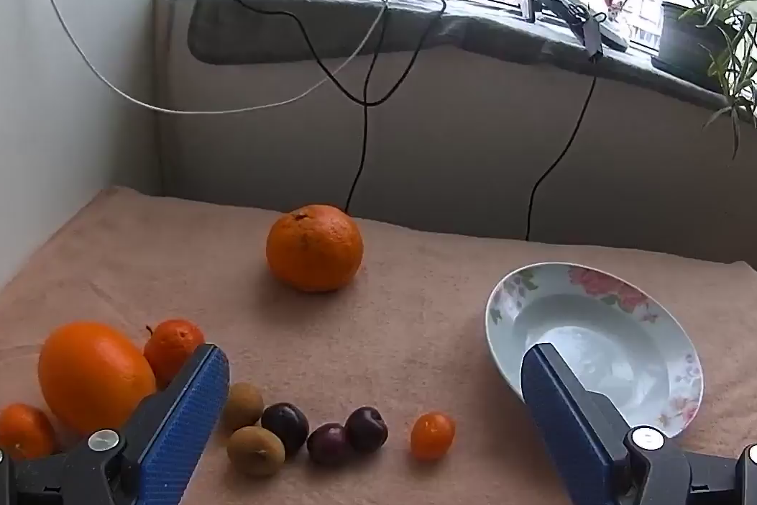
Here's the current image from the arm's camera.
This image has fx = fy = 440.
**Along the horizontal axis of the image, is the big orange near (94,376) left or right of the floral plate near (621,344)?**
left

**Would getting the big orange near (94,376) to the big mandarin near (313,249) involve moving it closer to the camera or farther from the camera?**
farther

**As the image shows it, is the floral plate near (621,344) left or right of the big mandarin?**
right

**Is the big mandarin too wide for a parallel gripper with a 20 cm stroke? Return a boolean.**
false

**Which vertical direction in the frame gets the big mandarin over to the floral plate near (621,344)?**
down

